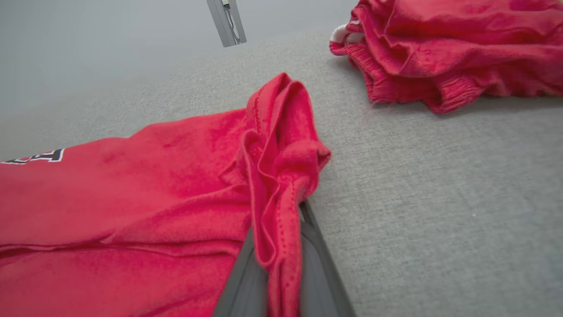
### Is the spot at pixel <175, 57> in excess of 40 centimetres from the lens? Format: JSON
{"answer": true}

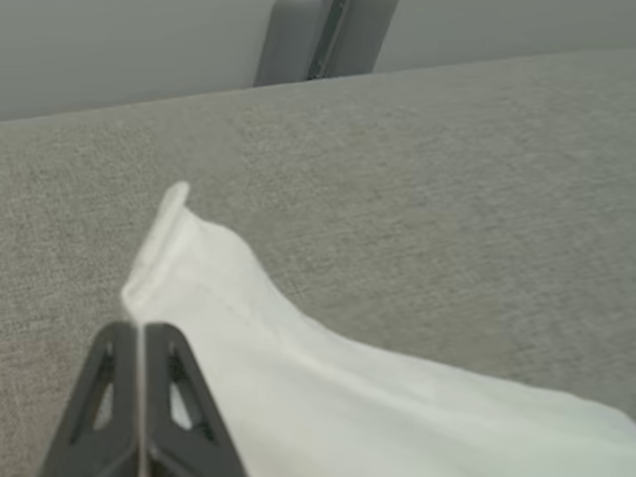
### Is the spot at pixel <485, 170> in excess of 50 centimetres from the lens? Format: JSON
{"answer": false}

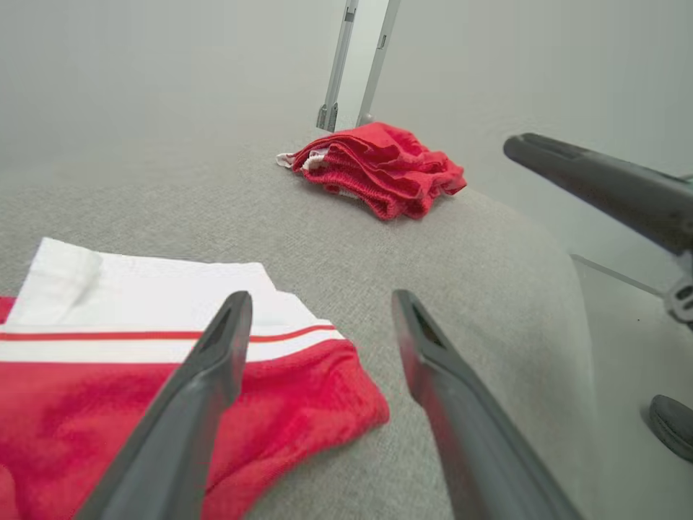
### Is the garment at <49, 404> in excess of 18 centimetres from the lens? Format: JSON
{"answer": false}

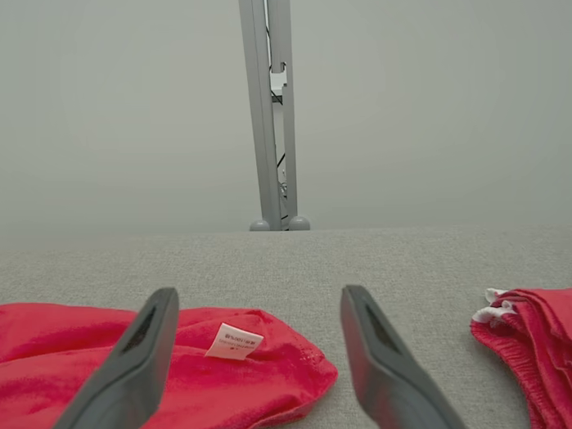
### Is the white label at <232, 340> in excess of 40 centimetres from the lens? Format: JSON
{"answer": false}

